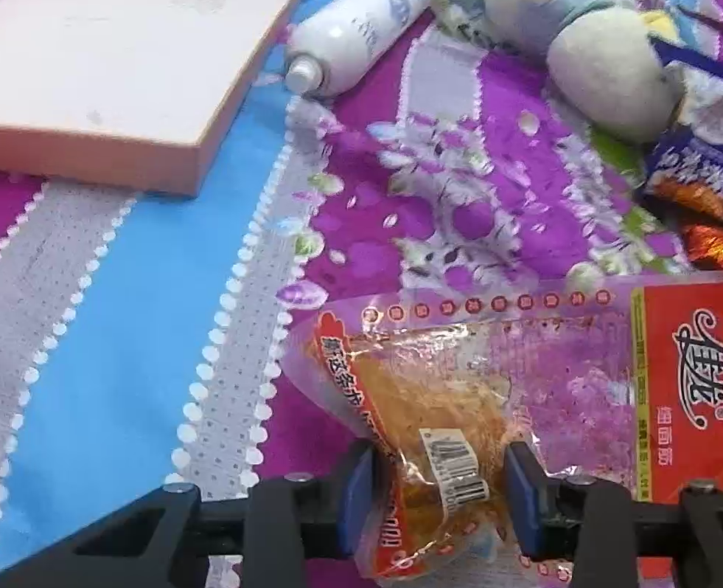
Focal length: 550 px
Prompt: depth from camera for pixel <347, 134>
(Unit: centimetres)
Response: 30.4cm

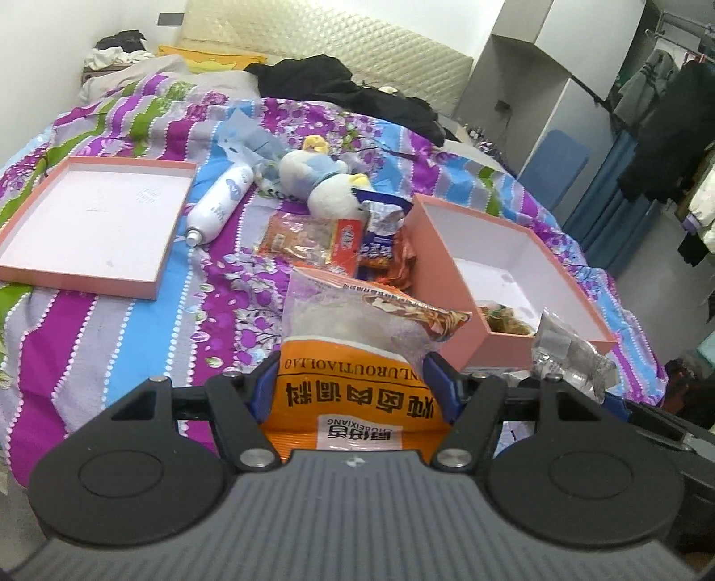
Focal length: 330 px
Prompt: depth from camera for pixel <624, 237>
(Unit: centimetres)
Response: 182.7cm

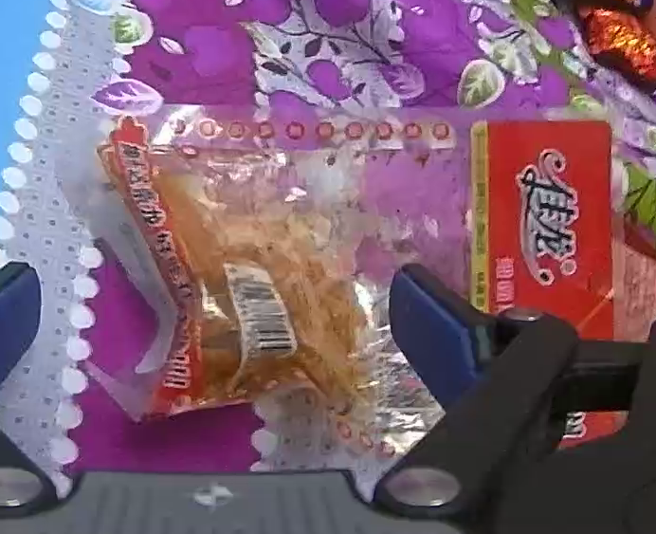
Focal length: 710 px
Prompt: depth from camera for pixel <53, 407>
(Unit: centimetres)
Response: 16.4cm

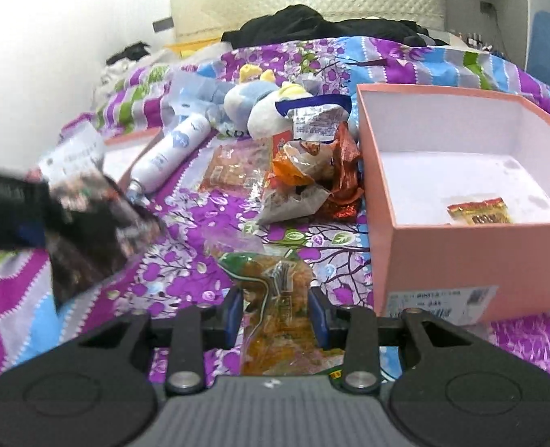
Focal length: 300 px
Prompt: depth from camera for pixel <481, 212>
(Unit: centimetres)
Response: 32.2cm

